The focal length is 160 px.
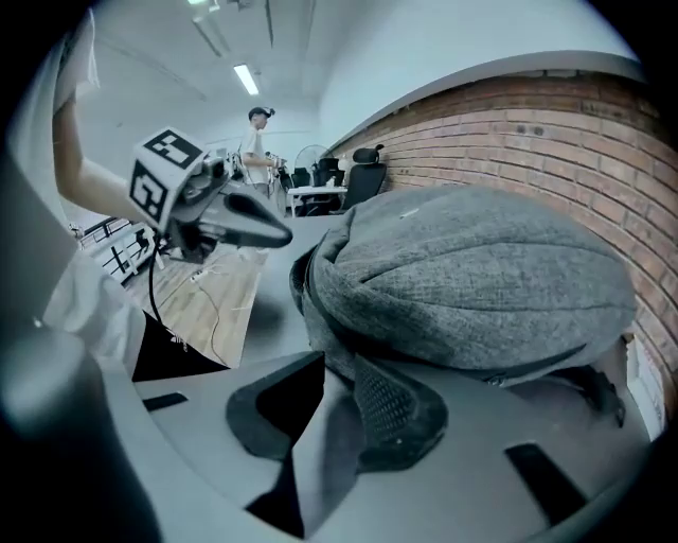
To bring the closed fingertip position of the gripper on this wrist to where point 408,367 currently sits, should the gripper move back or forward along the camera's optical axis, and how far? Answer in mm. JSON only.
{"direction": "back", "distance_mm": 30}

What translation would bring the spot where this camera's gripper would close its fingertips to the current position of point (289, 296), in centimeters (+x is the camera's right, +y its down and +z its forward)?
(-6.3, -2.0, 11.1)

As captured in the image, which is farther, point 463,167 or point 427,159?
point 427,159

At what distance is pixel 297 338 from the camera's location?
16.2cm

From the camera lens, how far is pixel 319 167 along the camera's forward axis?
205.9 centimetres

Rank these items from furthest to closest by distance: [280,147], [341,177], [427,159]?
1. [280,147]
2. [341,177]
3. [427,159]

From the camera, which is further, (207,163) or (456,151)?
(456,151)

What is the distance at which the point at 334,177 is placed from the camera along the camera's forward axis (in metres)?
1.863

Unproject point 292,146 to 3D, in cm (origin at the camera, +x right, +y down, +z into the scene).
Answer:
(-117.8, -315.8, 333.2)

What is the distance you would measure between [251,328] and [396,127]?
1.494 metres

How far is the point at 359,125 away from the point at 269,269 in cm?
178.1

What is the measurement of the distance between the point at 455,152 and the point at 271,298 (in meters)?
0.985

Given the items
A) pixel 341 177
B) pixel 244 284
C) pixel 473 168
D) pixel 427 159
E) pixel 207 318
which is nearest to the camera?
pixel 473 168

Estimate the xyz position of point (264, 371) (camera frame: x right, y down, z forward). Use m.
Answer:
(-0.038, 0.050, 0.068)

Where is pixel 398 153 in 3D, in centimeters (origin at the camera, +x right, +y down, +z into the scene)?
(44.0, -89.1, 99.3)

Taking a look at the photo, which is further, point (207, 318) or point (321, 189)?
point (321, 189)

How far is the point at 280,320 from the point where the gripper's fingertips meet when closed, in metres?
0.099

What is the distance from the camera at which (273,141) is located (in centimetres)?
318.5

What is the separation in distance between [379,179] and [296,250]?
1090 mm

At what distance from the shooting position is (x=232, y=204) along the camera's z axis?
172 mm

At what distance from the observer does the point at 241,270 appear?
166.6 cm

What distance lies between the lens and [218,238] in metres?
0.149

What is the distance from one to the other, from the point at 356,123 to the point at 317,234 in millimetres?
1674

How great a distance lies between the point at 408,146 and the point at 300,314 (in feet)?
4.119

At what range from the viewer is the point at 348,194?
4.775ft

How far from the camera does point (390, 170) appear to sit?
114.6 cm

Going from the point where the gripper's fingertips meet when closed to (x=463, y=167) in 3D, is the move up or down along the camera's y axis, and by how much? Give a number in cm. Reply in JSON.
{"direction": "up", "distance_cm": 54.9}
